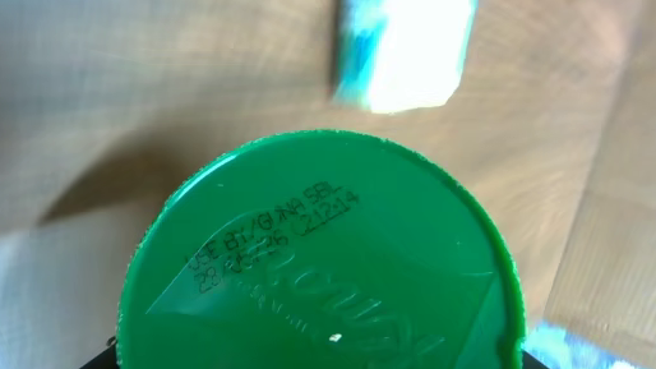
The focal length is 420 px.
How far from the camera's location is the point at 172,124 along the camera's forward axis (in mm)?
124

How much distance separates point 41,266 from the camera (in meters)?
0.107

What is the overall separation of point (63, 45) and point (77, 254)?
56 millimetres

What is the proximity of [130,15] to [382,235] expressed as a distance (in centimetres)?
8.9

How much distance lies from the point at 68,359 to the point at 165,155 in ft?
0.222

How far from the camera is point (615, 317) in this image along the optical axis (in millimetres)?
569

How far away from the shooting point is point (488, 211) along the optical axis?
33.5 cm

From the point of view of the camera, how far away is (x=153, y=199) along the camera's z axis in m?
0.126

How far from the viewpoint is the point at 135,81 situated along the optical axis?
11.3cm

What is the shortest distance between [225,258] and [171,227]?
0.44 inches

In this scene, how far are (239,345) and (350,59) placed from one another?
0.410 feet

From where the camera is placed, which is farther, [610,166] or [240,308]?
[610,166]

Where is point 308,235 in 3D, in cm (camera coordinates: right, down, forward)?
(-0.3, 0.9, 7.0)

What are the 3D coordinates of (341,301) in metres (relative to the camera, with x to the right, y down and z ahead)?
(0.002, 0.019, 0.065)

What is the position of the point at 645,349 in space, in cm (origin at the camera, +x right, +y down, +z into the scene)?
(42.3, 22.0, 55.2)

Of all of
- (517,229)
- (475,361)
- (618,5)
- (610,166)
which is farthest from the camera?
(610,166)

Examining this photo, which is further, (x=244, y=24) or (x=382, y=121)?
(x=382, y=121)

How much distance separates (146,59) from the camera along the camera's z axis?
11.3 cm

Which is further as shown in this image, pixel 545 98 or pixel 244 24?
pixel 545 98

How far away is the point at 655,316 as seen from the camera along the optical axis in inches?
21.30

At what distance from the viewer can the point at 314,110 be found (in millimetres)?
165

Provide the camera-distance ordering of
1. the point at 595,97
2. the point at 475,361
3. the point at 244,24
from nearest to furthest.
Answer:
the point at 475,361, the point at 244,24, the point at 595,97

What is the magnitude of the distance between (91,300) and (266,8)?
106mm
